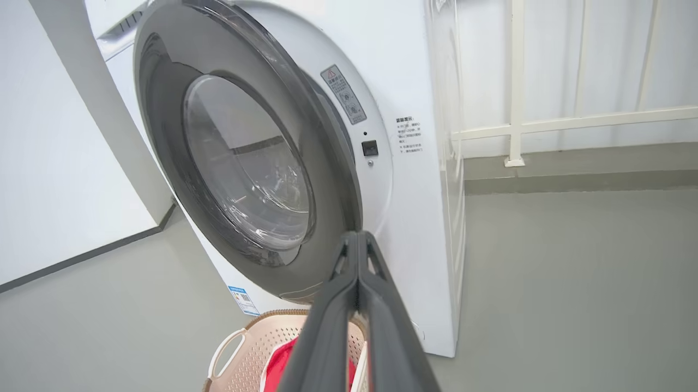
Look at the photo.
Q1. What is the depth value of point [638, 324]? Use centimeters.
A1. 51

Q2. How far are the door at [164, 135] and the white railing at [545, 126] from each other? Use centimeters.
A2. 124

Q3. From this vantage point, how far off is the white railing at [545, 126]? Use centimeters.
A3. 103

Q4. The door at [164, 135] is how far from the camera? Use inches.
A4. 20

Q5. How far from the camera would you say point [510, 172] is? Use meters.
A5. 1.08

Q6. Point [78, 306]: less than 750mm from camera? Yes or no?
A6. no

